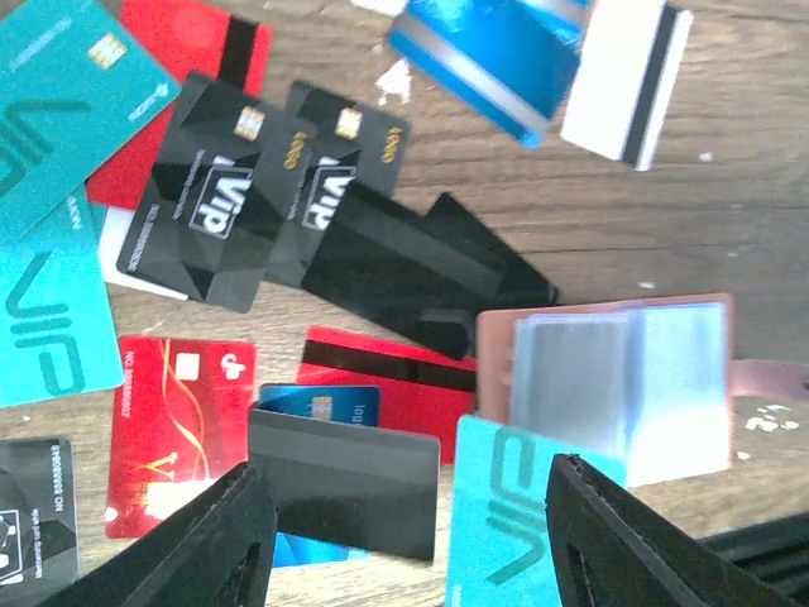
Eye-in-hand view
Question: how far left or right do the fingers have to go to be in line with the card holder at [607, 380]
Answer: 10.0 cm right or so.

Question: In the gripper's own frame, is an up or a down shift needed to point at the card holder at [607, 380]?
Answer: Shift down.

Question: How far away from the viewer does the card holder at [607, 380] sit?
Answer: It's 25.1 cm away.

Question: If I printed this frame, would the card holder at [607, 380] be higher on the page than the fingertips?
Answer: Yes.

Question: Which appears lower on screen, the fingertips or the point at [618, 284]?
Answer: The fingertips are lower in the picture.

